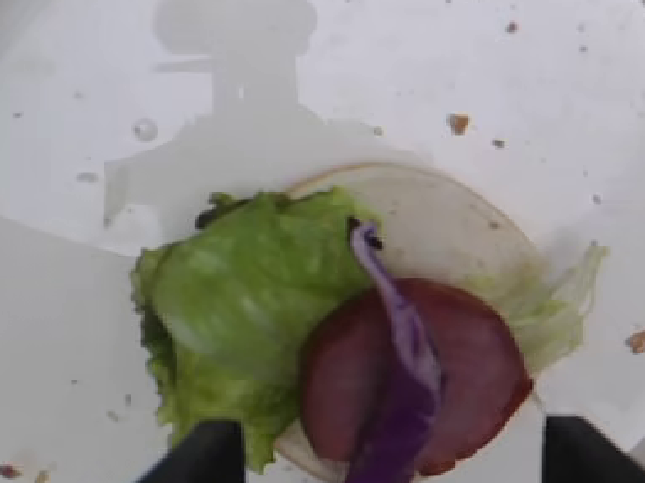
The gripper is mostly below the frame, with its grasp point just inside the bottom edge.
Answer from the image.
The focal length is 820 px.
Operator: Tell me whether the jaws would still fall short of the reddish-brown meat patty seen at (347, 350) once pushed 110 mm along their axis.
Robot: no
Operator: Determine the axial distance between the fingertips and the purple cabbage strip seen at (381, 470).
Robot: about 2.9 in
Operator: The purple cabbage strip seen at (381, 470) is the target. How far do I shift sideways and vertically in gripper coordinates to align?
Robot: left: 0.1 in / down: 1.9 in
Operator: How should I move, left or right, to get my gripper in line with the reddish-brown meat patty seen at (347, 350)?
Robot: left
